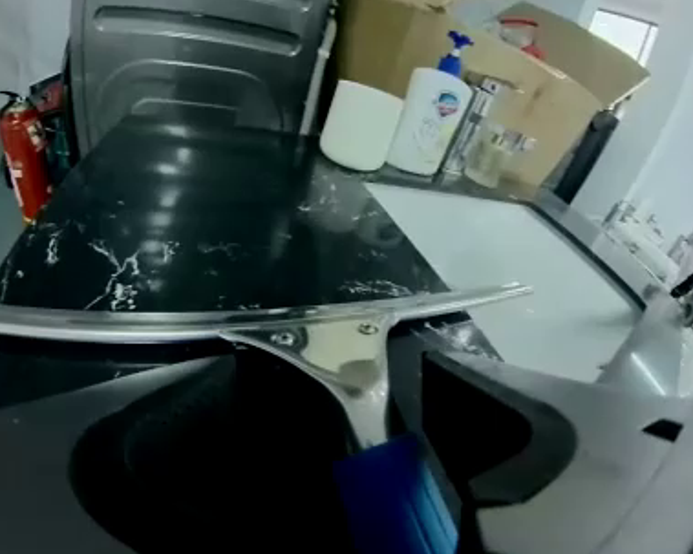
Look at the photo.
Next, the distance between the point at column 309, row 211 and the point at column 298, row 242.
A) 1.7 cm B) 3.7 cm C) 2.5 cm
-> B) 3.7 cm
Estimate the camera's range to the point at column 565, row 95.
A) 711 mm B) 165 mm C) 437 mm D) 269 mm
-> C) 437 mm
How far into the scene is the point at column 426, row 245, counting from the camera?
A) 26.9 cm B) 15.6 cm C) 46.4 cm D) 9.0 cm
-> A) 26.9 cm
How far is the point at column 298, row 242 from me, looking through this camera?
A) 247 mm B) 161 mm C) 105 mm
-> B) 161 mm
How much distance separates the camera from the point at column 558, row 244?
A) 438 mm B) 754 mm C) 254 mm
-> A) 438 mm
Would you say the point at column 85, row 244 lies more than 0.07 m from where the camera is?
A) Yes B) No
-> A) Yes
